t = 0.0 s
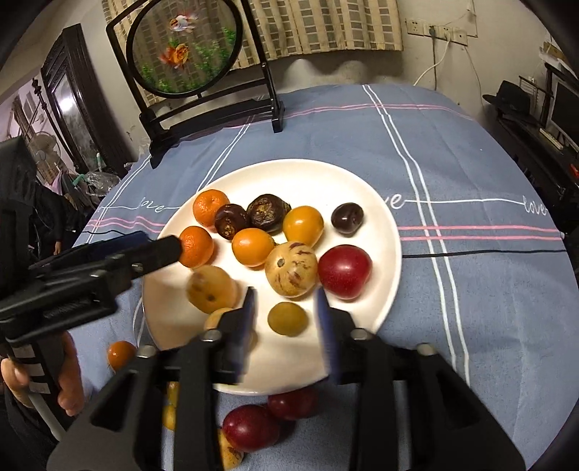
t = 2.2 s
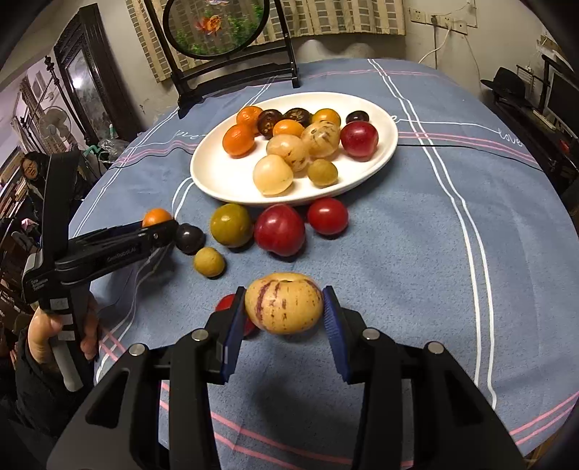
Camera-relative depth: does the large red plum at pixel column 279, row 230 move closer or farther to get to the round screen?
farther

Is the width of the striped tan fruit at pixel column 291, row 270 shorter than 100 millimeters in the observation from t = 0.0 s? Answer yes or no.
Yes

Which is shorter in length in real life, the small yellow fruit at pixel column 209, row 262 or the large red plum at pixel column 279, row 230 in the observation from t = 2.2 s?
small yellow fruit

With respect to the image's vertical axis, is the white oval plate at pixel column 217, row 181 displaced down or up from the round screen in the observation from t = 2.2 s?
down

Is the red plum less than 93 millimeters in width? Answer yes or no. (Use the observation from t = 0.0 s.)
Yes

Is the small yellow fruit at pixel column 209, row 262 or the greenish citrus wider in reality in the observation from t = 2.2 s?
greenish citrus

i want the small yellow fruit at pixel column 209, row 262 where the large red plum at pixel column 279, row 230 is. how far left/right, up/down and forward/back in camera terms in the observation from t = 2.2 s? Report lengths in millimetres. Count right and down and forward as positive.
(58, -26, -20)

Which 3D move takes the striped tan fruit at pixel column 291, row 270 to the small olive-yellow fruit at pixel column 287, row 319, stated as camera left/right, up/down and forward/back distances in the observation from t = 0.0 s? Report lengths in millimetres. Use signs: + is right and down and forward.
(-3, 35, -8)

